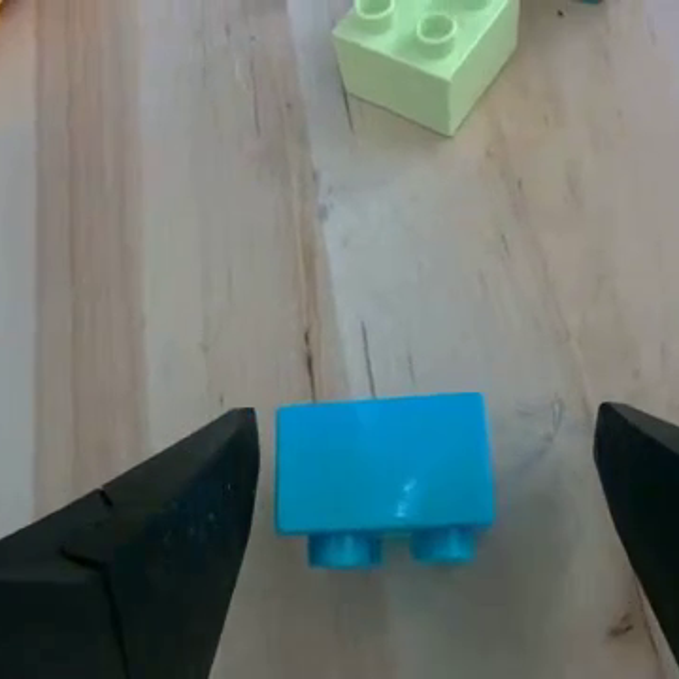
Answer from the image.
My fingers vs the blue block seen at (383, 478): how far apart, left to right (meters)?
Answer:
The TCP must translate sideways to align with the blue block seen at (383, 478), by 0.010 m left.
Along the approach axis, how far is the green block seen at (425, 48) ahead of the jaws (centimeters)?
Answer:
The remaining forward travel before the fingers are even with the green block seen at (425, 48) is 4.9 cm.
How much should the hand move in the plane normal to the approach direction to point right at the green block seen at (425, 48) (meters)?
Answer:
The sideways and vertical offset from the gripper's axis to the green block seen at (425, 48) is 0.002 m left and 0.068 m up.
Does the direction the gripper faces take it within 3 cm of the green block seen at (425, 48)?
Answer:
no
